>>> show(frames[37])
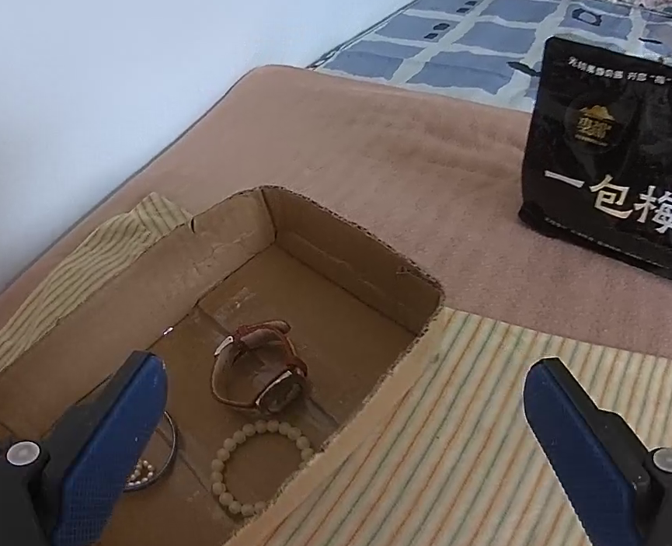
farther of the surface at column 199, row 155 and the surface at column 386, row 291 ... the surface at column 199, row 155
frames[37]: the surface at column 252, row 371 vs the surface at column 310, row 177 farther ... the surface at column 310, row 177
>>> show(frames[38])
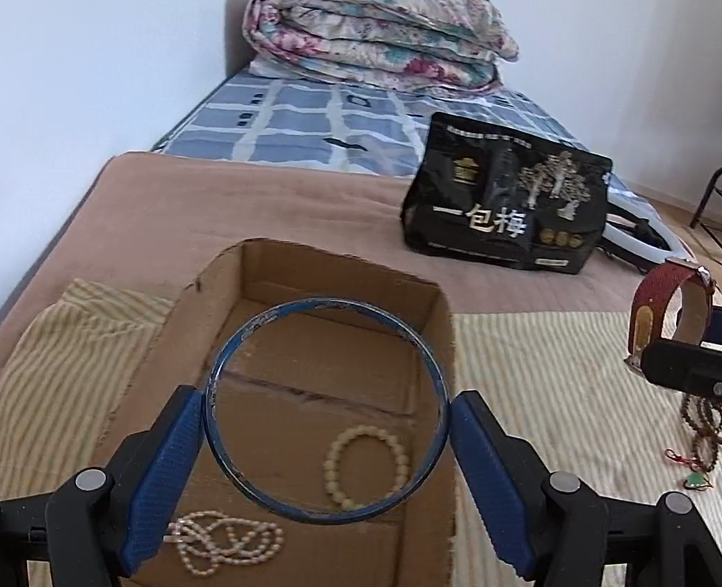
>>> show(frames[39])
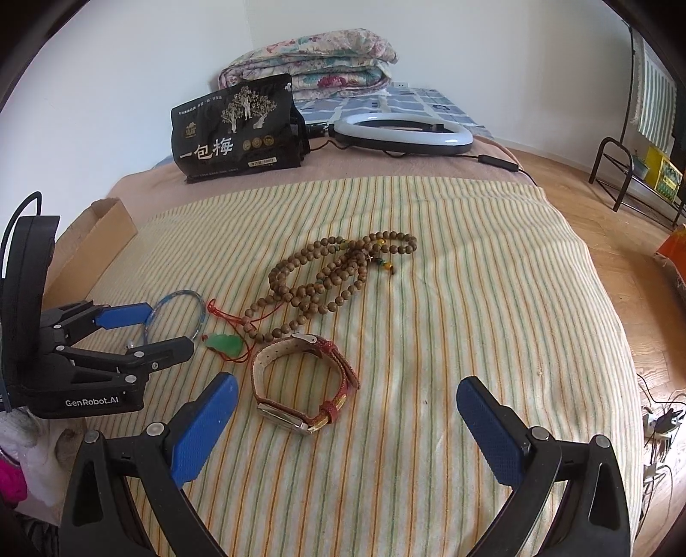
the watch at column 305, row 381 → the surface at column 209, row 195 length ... 0.324 metres
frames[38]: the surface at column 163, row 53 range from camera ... 0.590 metres
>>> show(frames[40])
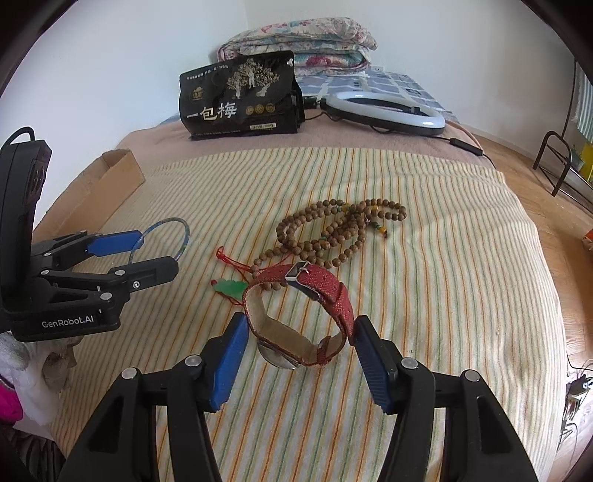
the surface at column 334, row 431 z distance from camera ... 0.108 metres
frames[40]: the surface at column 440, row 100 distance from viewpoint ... 1.028 metres
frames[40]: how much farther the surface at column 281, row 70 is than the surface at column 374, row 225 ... 0.080 metres
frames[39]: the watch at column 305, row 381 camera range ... 0.154 metres
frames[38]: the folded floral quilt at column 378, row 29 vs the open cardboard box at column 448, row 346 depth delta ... 0.691 metres
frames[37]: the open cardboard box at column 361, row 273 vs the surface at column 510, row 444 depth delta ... 0.064 metres
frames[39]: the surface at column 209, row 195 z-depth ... 0.335 metres
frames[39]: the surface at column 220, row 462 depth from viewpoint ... 0.124 metres
